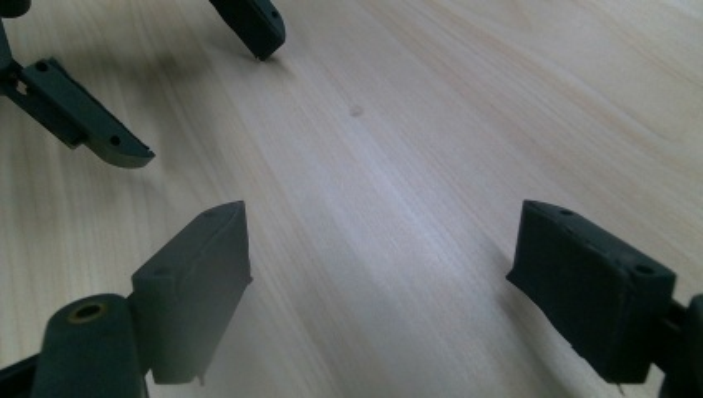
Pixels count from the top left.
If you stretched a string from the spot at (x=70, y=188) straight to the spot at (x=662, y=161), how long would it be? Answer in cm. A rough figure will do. Roughly 23 cm.
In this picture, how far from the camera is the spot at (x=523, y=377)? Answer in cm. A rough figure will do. About 10 cm.
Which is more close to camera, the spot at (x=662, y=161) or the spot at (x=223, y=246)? That's the spot at (x=223, y=246).
